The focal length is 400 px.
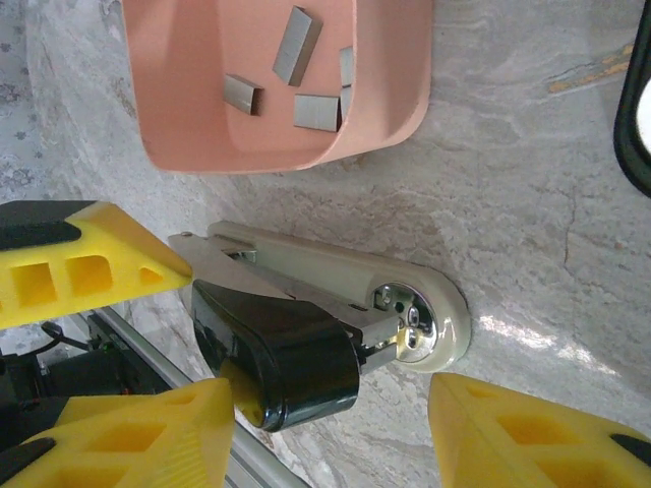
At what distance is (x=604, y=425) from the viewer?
0.066 meters

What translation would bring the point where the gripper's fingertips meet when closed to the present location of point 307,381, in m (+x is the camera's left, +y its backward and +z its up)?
(0.006, -0.003, 0.002)

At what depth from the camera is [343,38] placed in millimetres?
140

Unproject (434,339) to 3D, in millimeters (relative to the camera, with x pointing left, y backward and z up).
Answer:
(-35, -127, -30)

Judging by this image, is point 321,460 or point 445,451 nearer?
point 445,451

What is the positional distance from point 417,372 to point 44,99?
0.549 m

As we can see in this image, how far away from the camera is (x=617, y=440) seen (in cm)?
6.2

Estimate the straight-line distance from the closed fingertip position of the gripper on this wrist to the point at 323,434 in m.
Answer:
0.115

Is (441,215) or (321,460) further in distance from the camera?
(321,460)

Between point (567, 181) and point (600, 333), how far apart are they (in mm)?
40

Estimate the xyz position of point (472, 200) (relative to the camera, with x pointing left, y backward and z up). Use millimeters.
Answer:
(-44, -119, 13)

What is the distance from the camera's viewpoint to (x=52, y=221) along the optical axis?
0.101 m

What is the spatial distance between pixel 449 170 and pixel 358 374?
0.220ft

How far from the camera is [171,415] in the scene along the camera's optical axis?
72mm

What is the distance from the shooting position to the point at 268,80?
0.173m

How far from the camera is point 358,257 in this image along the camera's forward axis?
0.150 m

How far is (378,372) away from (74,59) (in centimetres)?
40.0

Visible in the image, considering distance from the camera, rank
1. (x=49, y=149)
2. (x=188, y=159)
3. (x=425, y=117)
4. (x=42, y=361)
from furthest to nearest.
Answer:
1. (x=49, y=149)
2. (x=42, y=361)
3. (x=188, y=159)
4. (x=425, y=117)

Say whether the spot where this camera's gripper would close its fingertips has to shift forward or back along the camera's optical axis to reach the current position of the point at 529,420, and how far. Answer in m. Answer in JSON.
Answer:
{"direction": "back", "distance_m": 0.021}

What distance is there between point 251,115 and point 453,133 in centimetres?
10.1

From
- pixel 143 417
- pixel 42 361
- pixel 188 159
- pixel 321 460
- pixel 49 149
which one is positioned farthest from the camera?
pixel 49 149

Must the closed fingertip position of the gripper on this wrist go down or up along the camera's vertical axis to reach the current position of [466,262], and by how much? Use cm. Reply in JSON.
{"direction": "up", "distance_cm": 3.0}

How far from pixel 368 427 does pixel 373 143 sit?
121 millimetres

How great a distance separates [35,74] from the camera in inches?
19.25

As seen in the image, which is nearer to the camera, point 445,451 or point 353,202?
point 445,451

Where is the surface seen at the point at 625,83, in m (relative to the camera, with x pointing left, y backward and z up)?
(-0.066, -0.087, 0.036)

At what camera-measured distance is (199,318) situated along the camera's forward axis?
13.2 centimetres
